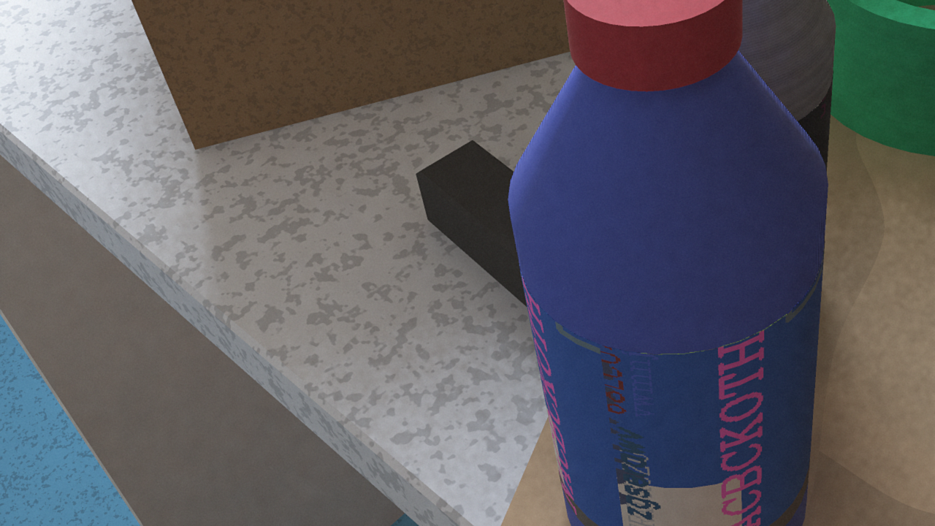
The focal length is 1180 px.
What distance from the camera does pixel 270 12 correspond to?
1.351ft

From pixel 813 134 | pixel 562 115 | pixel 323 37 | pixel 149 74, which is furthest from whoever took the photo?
pixel 149 74

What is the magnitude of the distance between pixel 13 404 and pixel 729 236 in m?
1.474

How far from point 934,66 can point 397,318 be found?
0.589 ft

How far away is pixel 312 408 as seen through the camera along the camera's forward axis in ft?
1.178

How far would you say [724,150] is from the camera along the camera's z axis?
204 millimetres

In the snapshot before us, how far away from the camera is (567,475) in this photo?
27.9 cm

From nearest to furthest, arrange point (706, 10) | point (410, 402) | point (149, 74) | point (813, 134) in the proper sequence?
1. point (706, 10)
2. point (813, 134)
3. point (410, 402)
4. point (149, 74)

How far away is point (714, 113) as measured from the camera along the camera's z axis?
0.664 feet

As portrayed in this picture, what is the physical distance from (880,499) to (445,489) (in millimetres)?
112

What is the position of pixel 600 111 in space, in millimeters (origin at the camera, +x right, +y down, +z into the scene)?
(23, -26, 206)

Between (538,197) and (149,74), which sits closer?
(538,197)

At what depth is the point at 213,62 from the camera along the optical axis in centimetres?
42.1

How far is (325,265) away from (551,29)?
0.129 m

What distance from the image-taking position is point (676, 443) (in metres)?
0.240

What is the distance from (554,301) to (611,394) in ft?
0.078

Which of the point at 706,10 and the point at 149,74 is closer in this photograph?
the point at 706,10

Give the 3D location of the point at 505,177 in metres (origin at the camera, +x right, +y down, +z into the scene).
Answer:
(0.012, -0.027, 0.369)

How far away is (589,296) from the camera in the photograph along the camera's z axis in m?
0.216

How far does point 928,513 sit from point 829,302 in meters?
0.073

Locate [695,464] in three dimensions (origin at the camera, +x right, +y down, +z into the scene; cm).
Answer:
(4.7, 4.2, 24.5)

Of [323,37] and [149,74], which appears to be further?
[149,74]

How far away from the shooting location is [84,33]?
1.702 feet
